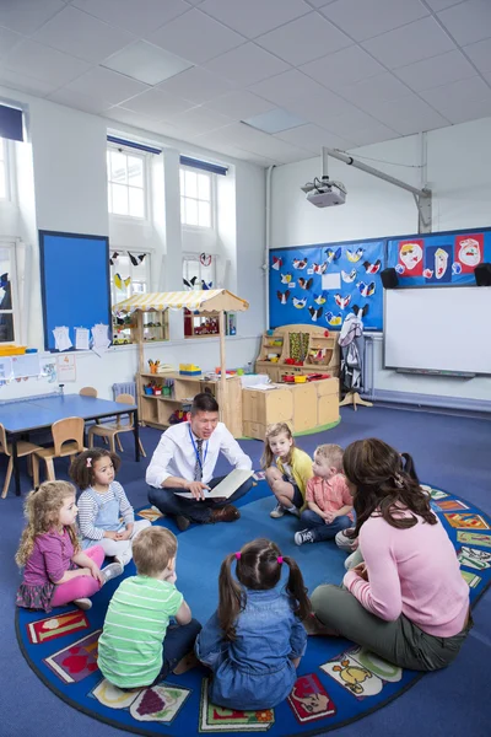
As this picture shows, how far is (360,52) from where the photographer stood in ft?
16.0

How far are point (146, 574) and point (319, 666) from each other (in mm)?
821

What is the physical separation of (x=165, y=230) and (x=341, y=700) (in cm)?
637

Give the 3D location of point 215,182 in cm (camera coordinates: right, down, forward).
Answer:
(-49, -300, 844)

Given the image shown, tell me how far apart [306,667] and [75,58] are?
5.29 meters

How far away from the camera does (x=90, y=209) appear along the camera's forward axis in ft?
20.7

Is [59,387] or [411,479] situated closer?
[411,479]

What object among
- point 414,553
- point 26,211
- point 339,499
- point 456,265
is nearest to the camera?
point 414,553

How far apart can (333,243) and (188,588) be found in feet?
21.1

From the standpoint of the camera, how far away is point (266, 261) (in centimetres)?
893

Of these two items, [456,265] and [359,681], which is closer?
[359,681]

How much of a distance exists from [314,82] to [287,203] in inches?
122

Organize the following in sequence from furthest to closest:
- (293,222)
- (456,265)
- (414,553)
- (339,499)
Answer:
(293,222), (456,265), (339,499), (414,553)

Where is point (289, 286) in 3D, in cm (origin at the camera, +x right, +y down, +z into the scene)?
(73, -136, 871)

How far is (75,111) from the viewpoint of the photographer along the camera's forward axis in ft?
20.0

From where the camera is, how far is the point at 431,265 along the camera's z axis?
715cm

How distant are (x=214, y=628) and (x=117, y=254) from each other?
5.95m

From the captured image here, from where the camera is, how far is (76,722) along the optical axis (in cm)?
189

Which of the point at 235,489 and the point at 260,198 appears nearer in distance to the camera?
the point at 235,489

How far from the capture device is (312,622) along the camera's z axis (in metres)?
2.35

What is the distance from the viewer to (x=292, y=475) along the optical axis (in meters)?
3.62

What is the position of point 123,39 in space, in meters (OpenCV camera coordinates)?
(-1.07, -2.89, 4.59)

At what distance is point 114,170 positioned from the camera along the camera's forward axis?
7043 millimetres
